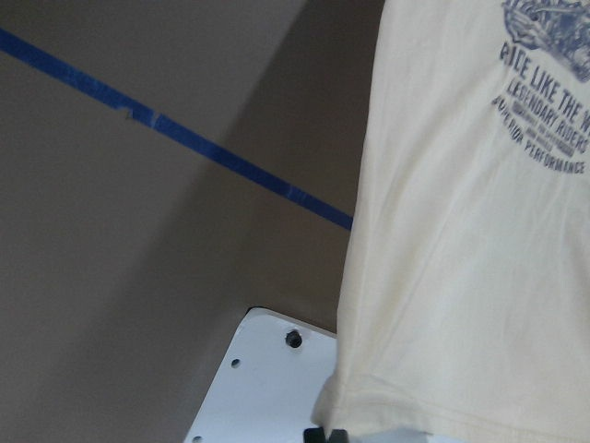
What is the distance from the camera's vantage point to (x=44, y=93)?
0.771 feet

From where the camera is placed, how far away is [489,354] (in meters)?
0.32

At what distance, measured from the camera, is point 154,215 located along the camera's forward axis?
0.872ft

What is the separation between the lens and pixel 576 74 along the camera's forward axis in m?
0.33

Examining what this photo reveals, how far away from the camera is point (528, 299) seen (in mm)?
338

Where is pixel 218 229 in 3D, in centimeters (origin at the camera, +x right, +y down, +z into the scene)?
(-5.0, 0.3, 28.1)

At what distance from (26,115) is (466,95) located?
0.26 metres

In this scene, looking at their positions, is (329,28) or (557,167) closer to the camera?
(329,28)

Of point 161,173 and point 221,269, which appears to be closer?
point 161,173

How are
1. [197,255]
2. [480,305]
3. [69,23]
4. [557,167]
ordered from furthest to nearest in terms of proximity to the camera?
[557,167] → [480,305] → [197,255] → [69,23]

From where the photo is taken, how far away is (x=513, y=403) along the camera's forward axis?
328 millimetres

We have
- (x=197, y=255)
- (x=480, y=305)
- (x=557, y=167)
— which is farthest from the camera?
(x=557, y=167)

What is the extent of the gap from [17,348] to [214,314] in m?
0.12

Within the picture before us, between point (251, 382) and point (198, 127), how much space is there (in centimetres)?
17.9

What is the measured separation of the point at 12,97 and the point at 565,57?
372 mm

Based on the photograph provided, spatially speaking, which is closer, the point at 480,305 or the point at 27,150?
the point at 27,150

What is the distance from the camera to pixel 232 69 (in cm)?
26.9

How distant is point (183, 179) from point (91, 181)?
52mm

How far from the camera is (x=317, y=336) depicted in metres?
0.32

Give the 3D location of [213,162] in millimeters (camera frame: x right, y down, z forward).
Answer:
(-52, -39, 272)

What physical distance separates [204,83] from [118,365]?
0.19 meters

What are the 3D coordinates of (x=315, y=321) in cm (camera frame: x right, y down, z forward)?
(1.5, 7.3, 32.0)

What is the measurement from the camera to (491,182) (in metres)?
0.31
